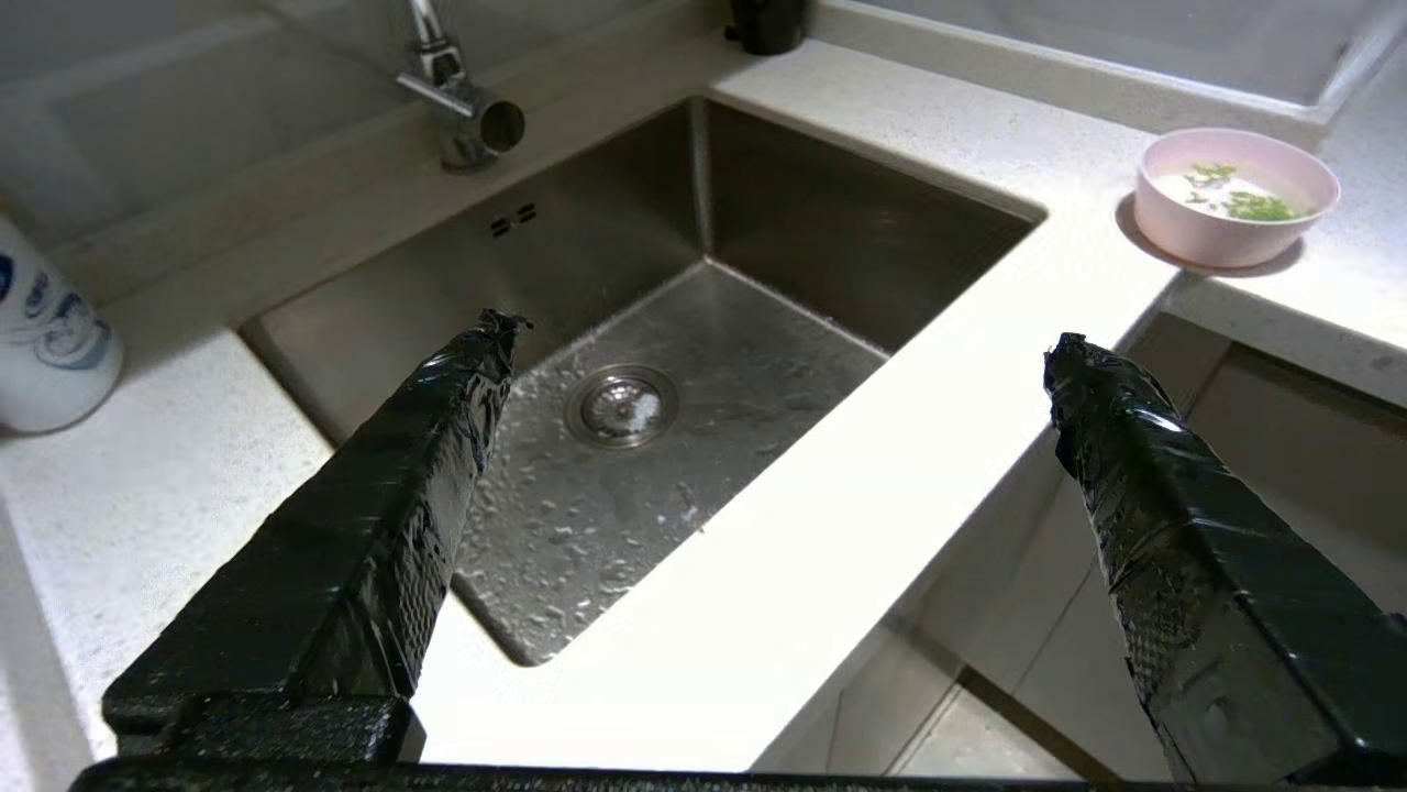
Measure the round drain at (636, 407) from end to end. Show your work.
Real span ≈ 11.2 cm
Edge pixels: (566, 407), (676, 407)
Span in the image = 676 - 566 = 110 px
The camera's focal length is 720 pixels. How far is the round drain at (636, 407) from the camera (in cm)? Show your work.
Depth = focal length · real span / span in the image = 720 · 11.2 / 110 = 73.3 cm
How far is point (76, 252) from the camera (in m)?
0.532
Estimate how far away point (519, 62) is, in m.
0.712
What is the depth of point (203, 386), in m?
0.473
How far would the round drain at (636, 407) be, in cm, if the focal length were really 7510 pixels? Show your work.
Depth = focal length · real span / span in the image = 7510 · 11.2 / 110 = 764.7 cm
